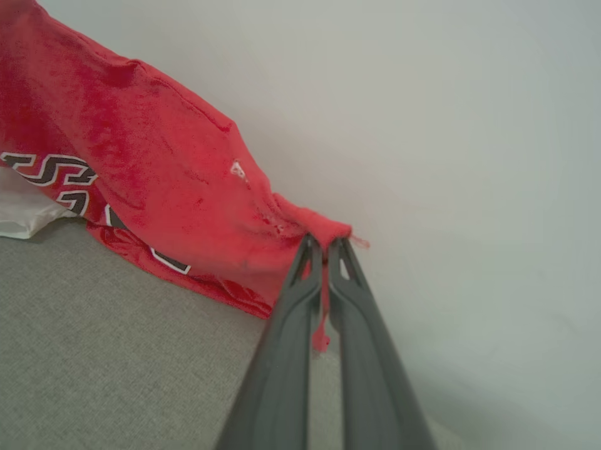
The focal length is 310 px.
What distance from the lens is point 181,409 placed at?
20.3 centimetres

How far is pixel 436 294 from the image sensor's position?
0.331 m

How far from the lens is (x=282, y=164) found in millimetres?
332

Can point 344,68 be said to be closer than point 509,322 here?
Yes

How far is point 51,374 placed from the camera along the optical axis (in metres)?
0.191

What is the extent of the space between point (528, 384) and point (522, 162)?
28.1 centimetres

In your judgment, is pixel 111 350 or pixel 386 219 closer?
pixel 111 350

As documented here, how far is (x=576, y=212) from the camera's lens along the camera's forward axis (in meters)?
0.224

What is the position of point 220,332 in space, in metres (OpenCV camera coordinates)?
(-0.063, 0.086, 0.249)

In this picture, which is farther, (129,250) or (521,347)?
(521,347)

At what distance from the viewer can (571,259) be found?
245mm

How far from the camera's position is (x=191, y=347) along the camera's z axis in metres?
0.232

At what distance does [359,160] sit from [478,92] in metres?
0.111

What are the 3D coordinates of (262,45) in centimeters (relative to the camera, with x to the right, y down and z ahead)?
(-3.4, -16.0, 27.2)

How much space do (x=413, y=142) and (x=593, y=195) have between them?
142 mm

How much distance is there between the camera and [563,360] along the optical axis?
0.301m

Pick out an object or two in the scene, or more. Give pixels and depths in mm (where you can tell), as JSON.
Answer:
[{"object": "garment", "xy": [128, 150]}, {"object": "pale wall", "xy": [515, 156], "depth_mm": 225}]

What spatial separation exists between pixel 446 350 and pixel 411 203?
0.210 meters
